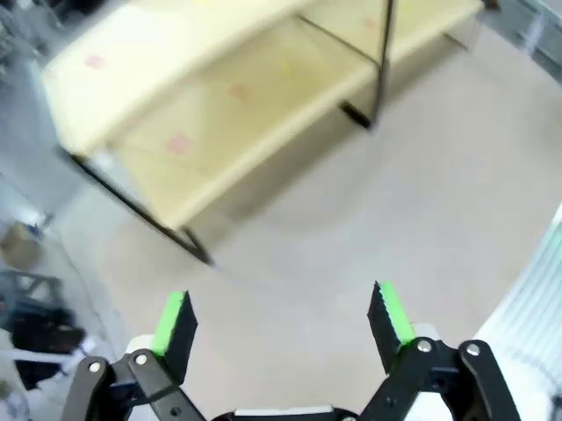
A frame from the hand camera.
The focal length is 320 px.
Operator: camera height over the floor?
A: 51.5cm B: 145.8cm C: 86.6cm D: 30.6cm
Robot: A
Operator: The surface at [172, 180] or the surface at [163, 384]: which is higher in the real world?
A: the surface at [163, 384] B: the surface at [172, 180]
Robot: A
